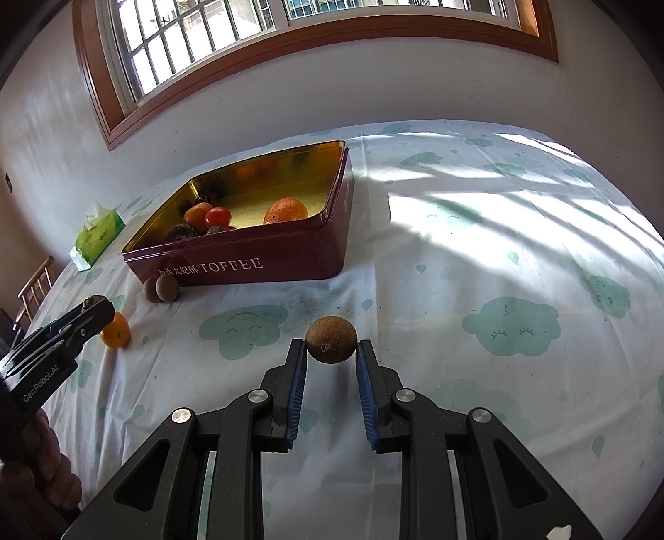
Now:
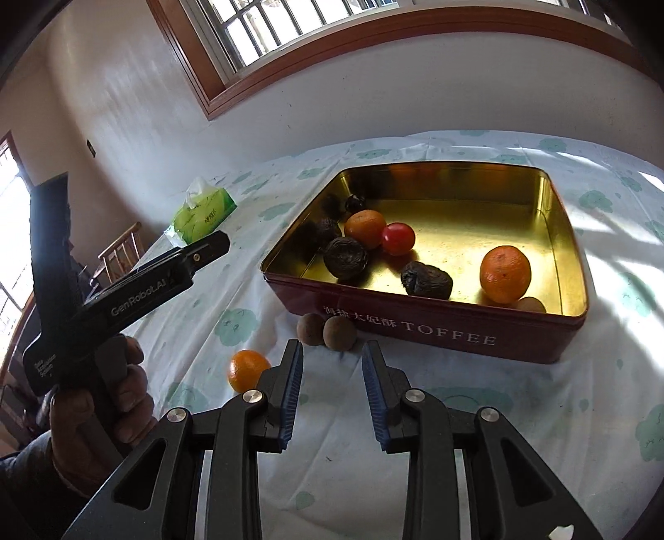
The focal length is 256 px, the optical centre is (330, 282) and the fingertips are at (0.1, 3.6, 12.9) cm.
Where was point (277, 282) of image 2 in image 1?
[131, 259]
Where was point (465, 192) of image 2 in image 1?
[293, 177]
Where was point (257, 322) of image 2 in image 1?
[125, 299]
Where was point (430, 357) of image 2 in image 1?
[227, 292]
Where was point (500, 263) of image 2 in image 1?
[274, 209]
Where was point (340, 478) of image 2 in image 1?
[161, 388]
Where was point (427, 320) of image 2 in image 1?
[212, 258]
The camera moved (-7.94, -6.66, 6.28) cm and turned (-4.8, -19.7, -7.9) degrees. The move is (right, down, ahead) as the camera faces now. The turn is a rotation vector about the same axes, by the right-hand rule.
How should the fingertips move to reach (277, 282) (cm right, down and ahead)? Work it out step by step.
Match in image 1: (131, 259)
Lens distortion: too large to triangulate
Estimated depth ≈ 19.3 cm
Right of the camera = (x - centre x) * depth / focal length = (277 - 330) * 19.3 / 256 = -4.0 cm
Down from the camera = (y - centre y) * depth / focal length = (282 - 282) * 19.3 / 256 = 0.0 cm
Offset = (right, down, depth) - fingertips = (-4.0, 0.0, 19.3) - (0.1, 3.6, 12.9) = (-4.1, -3.6, 6.4) cm
Between the fingers? no
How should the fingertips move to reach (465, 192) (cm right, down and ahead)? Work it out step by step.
Match in image 1: (293, 177)
Lens distortion: too large to triangulate
Estimated depth ≈ 23.5 cm
Right of the camera ≈ 14.6 cm
Down from the camera ≈ -9.6 cm
Offset = (right, down, depth) - fingertips = (14.6, -9.6, 23.5) - (0.1, 3.6, 12.9) = (14.5, -13.2, 10.6) cm
Between the fingers? no
